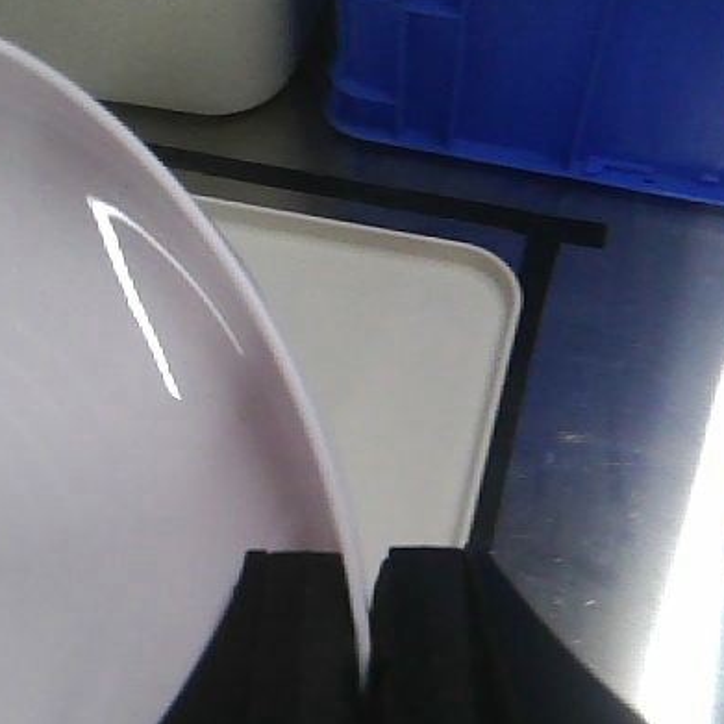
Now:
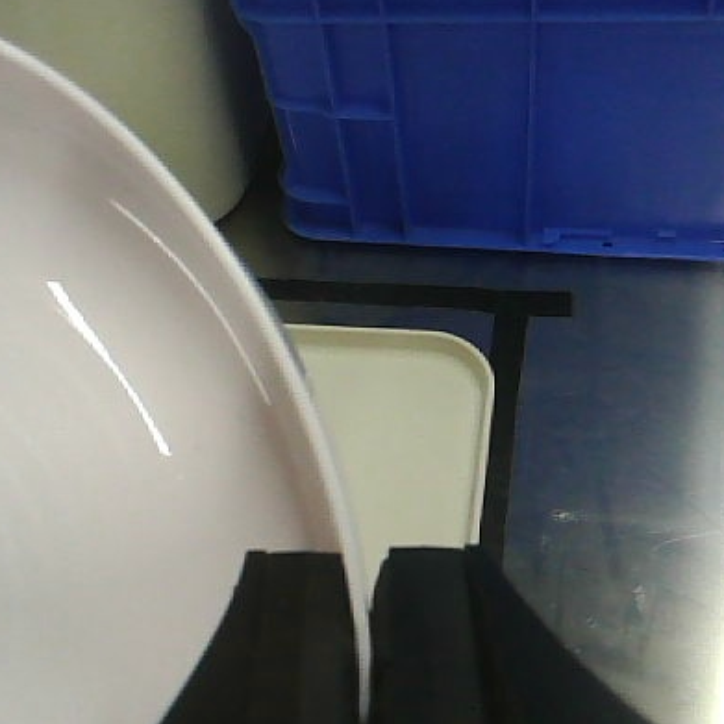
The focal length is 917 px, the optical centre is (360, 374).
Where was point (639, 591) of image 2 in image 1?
[636, 516]
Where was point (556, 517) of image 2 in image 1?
[563, 438]
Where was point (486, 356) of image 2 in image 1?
[515, 275]
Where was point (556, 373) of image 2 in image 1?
[581, 300]
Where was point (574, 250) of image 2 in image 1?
[614, 183]
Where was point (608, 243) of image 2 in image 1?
[648, 180]
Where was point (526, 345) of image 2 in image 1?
[554, 270]
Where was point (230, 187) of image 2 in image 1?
[276, 73]
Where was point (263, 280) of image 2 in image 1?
[299, 172]
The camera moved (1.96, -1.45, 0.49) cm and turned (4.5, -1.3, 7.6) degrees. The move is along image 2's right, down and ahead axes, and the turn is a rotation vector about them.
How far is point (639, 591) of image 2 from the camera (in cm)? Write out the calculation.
Same point in image 1: (636, 516)
Lens distortion: small
With the camera's turn undone = (636, 516) rotated by (-4.5, 1.3, -7.6) degrees = (684, 552)
Shift in x = 684 - 639 = 45 px
Pixels from centre = 684 - 360 = 324 px
Depth = (focal length * move right - pixels from centre * move ahead) / shift = (917 * 1.96 - 324 * 0.49) / 45 = (1797.32 - 158.76) / 45 = 1638.56 / 45 = 36.4 cm
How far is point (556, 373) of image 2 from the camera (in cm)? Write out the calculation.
Same point in image 1: (581, 300)
Lens distortion: small
With the camera's turn undone = (581, 300) rotated by (-4.5, 1.3, -7.6) degrees = (595, 342)
Shift in x = 595 - 556 = 39 px
Pixels from centre = 595 - 360 = 235 px
Depth = (focal length * move right - pixels from centre * move ahead) / shift = (917 * 1.96 - 235 * 0.49) / 39 = (1797.32 - 115.15) / 39 = 1682.17 / 39 = 43.1 cm
